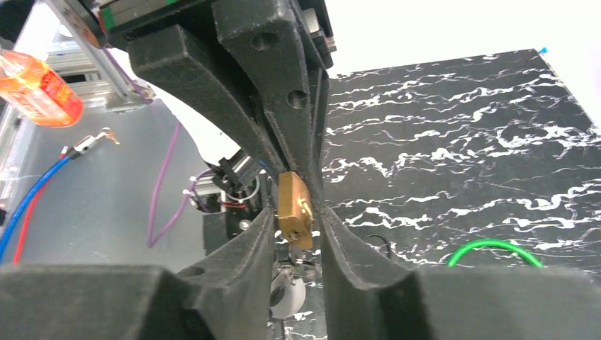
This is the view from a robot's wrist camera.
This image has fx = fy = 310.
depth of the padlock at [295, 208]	14 cm.
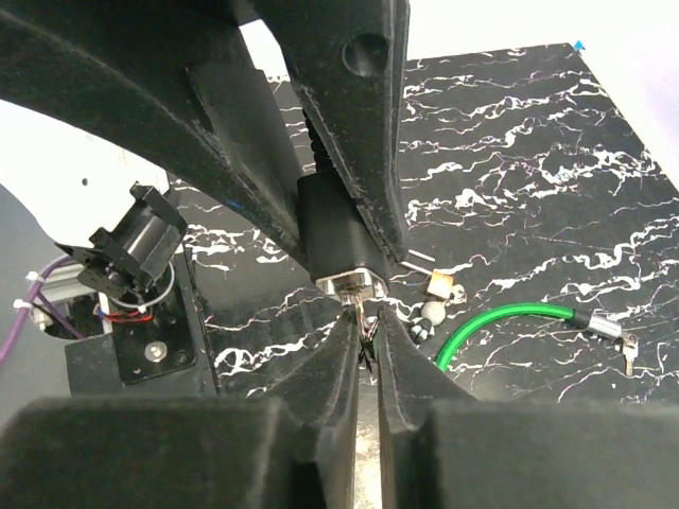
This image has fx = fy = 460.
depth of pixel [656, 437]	3 cm.
